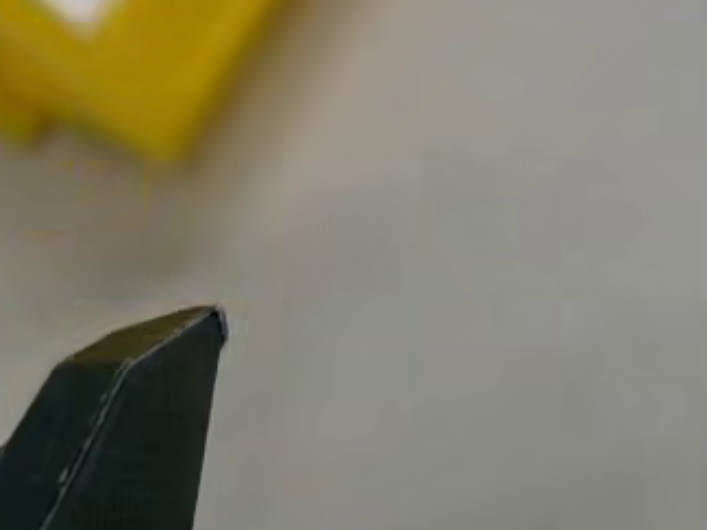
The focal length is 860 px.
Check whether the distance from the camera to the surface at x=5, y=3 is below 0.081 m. Nope
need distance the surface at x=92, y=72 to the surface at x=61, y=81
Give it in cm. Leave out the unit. 0.7
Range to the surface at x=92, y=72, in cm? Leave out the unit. 18.0
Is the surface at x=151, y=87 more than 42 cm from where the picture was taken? Nope
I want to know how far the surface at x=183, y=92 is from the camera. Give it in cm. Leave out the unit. 18.8
